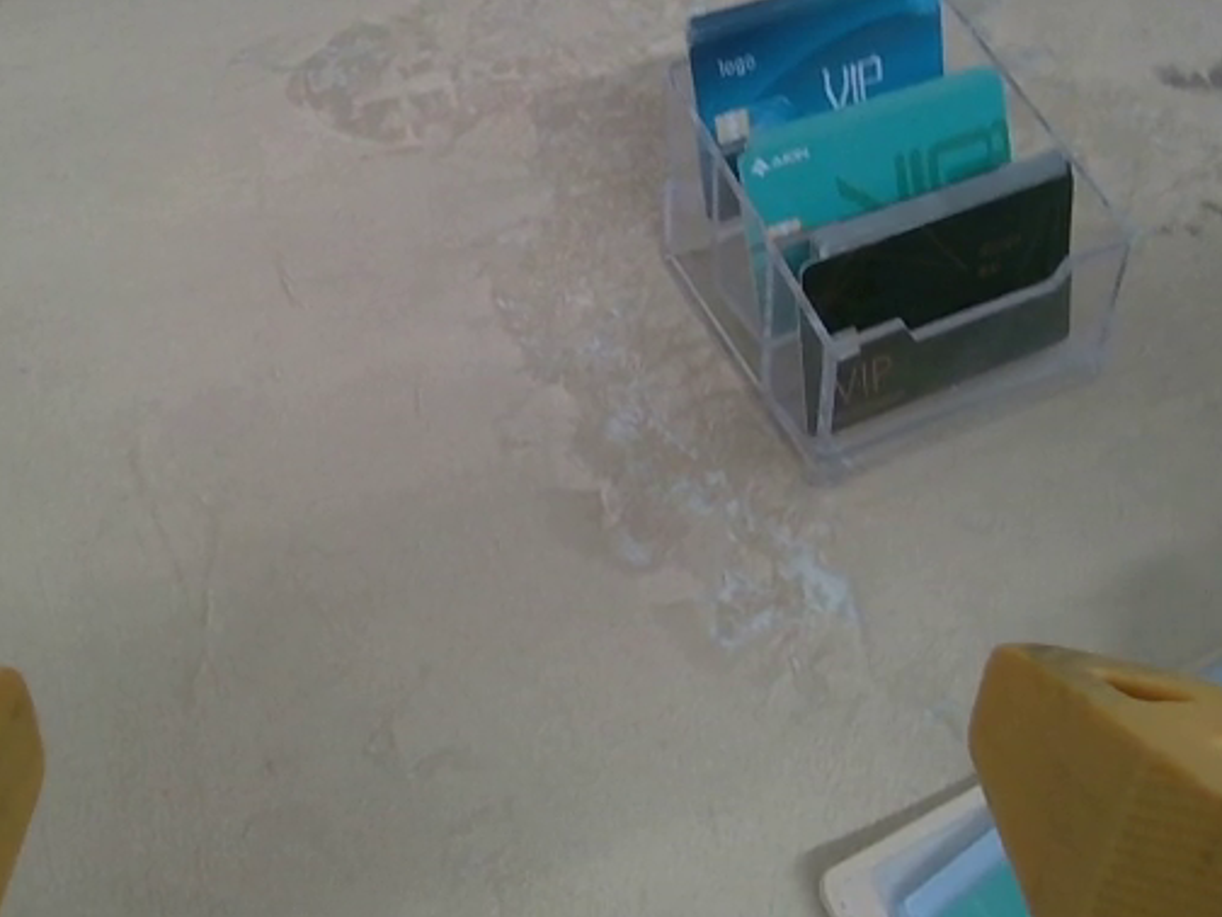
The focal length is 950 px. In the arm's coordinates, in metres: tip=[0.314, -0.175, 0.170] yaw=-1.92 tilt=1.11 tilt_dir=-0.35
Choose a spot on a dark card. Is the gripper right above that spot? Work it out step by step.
Dark card: pixel (934, 272)
Going straight down, the gripper lands at: (490, 905)
Gap right in the image ≈ 0.123 m
Gap up in the image ≈ 0.148 m
Image right, in the arm's axes = (cos(yaw), sin(yaw)) = (cos(-1.92), sin(-1.92)) = (-0.342, -0.940)
Image up, in the arm's axes = (-sin(yaw), cos(yaw)) = (0.940, -0.342)
Move = gap right × image right + gap up × image up = 0.123 × (-0.342, -0.940) + 0.148 × (0.940, -0.342) = (0.097, -0.166) m
Target = tip + move = (0.314, -0.175) + (0.097, -0.166) = (0.411, -0.341) m
Length of the move = √(0.097² + (-0.166)²) = 0.192 m
Lined up (within 0.02 m)? 0.192 ≥ 0.02, so no
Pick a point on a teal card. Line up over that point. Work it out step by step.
Teal card: pixel (874, 151)
Going straight down, the gripper lands at: (490, 905)
Gap right in the image ≈ 0.112 m
Gap up in the image ≈ 0.187 m
Image right, in the arm's axes = (cos(yaw), sin(yaw)) = (cos(-1.92), sin(-1.92)) = (-0.342, -0.940)
Image up, in the arm's axes = (-sin(yaw), cos(yaw)) = (0.940, -0.342)
Move = gap right × image right + gap up × image up = 0.112 × (-0.342, -0.940) + 0.187 × (0.940, -0.342) = (0.137, -0.169) m
Target = tip + move = (0.314, -0.175) + (0.137, -0.169) = (0.451, -0.344) m
Length of the move = √(0.137² + (-0.169)²) = 0.218 m
Already lined up (within 0.02 m)? 0.218 ≥ 0.02, so no
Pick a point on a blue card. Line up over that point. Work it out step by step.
Blue card: pixel (825, 42)
Going straight down, the gripper lands at: (490, 905)
Gap right in the image ≈ 0.100 m
Gap up in the image ≈ 0.217 m
Image right, in the arm's axes = (cos(yaw), sin(yaw)) = (cos(-1.92), sin(-1.92)) = (-0.342, -0.940)
Image up, in the arm's axes = (-sin(yaw), cos(yaw)) = (0.940, -0.342)
Move = gap right × image right + gap up × image up = 0.100 × (-0.342, -0.940) + 0.217 × (0.940, -0.342) = (0.170, -0.168) m
Target = tip + move = (0.314, -0.175) + (0.170, -0.168) = (0.484, -0.343) m
Length of the move = √(0.170² + (-0.168)²) = 0.239 m
Already lined up (within 0.02 m)? 0.239 ≥ 0.02, so no
